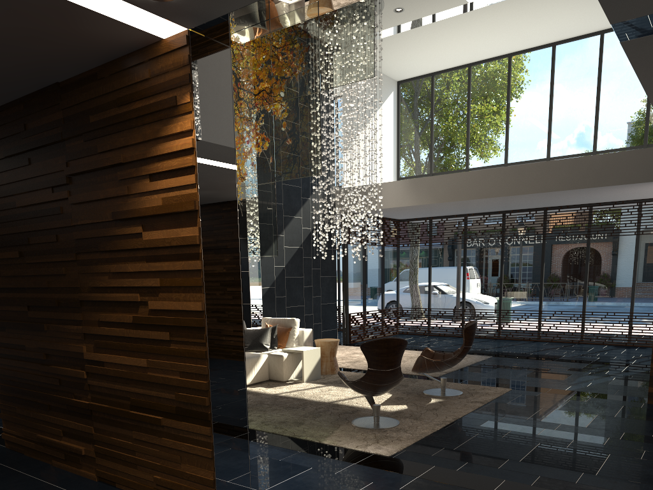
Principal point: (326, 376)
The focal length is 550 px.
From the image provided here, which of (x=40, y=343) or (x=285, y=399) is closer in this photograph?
(x=40, y=343)

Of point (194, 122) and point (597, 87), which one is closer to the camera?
point (194, 122)

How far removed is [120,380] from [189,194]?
142cm

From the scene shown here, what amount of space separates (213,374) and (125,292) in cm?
89

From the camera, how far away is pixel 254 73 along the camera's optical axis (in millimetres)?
4244

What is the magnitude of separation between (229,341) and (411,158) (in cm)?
1114

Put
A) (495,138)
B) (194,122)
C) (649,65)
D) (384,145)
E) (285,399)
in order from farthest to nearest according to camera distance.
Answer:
1. (384,145)
2. (495,138)
3. (285,399)
4. (649,65)
5. (194,122)

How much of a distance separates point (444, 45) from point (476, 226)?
3.66 metres

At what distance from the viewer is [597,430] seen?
5.22 metres

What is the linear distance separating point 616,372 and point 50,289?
7.60 metres

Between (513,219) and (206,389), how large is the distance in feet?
34.2

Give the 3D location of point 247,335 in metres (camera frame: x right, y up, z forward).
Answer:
(-1.16, 0.61, 8.07)

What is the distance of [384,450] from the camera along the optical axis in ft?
15.5

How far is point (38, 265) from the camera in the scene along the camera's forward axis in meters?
4.20

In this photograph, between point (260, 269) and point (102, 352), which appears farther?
point (260, 269)

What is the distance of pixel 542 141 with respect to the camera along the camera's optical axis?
1128cm

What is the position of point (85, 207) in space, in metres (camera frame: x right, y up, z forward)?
(-1.63, 1.15, 3.72)

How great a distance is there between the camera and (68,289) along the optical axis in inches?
158

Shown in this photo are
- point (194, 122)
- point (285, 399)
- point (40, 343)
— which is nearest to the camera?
point (194, 122)

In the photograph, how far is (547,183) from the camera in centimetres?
921

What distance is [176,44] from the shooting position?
296cm

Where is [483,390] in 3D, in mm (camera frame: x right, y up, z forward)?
(2017, -167, 7084)

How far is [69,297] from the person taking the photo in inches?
158
